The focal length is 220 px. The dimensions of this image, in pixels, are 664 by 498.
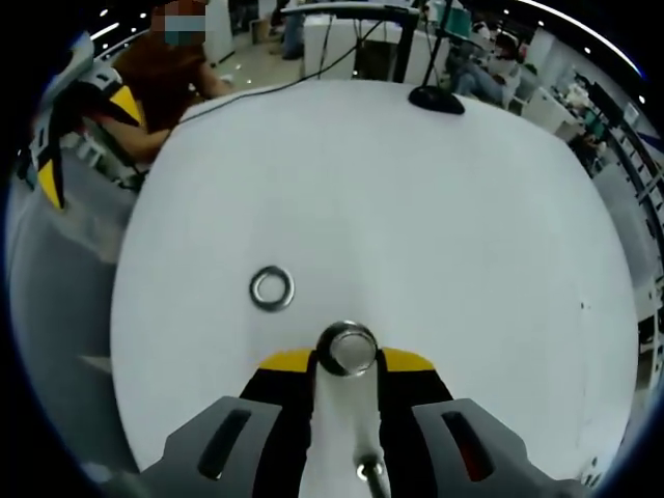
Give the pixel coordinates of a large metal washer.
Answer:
[347, 348]

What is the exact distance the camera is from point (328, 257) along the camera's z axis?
0.174 metres

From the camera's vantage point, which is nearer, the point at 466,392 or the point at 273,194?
the point at 466,392

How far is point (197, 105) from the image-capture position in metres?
0.297

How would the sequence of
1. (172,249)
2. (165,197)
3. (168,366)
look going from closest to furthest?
(168,366)
(172,249)
(165,197)

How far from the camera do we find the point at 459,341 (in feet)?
0.486

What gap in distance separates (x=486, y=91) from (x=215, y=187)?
6.876ft

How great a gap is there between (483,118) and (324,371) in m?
0.504

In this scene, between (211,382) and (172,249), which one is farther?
(172,249)

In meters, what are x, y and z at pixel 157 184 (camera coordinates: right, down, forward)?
(-0.241, -0.093, 0.207)

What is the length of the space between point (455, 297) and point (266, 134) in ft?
0.913

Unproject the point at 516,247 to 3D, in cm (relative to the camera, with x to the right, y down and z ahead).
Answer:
(19.7, -0.8, 18.8)

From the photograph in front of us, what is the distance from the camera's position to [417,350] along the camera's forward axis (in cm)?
14.6

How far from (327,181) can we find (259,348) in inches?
6.32

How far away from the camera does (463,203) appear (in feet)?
0.677

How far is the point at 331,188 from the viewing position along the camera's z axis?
20.4 cm

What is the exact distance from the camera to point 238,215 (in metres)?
0.188

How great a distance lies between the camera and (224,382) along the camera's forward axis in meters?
0.128
